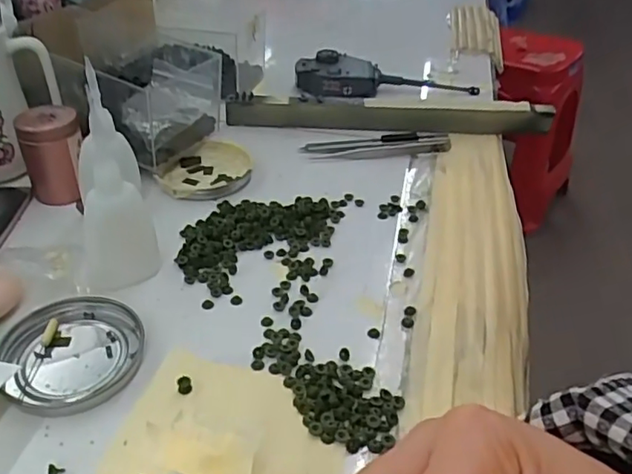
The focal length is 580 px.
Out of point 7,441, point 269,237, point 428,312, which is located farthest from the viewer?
point 269,237

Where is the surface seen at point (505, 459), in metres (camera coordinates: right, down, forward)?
(0.056, 0.066, 0.177)

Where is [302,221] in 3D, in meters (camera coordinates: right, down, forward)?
(-0.010, -0.011, 0.421)

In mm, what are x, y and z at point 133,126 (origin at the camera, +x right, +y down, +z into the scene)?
(-144, -87, 450)

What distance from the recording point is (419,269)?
38.4cm

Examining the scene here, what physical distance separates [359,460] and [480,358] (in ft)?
0.314

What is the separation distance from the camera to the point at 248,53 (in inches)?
25.43

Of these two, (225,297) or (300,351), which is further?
(225,297)

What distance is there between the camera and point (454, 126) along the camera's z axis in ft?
1.766

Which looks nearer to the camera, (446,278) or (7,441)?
(7,441)

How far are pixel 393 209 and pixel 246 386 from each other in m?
0.190

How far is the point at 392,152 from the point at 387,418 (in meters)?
0.273

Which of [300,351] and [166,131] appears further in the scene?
[166,131]

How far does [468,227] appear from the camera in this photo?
1.381ft

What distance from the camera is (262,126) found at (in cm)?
55.3

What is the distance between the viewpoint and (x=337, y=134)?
1.782 ft

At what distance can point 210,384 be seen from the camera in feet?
1.014

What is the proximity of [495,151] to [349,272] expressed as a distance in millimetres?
221

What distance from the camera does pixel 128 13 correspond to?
643 mm

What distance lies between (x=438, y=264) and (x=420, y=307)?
3.8 centimetres

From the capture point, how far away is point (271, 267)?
388 mm

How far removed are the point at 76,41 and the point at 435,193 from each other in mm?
380

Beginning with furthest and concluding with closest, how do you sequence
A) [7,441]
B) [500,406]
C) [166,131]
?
[166,131] > [500,406] > [7,441]
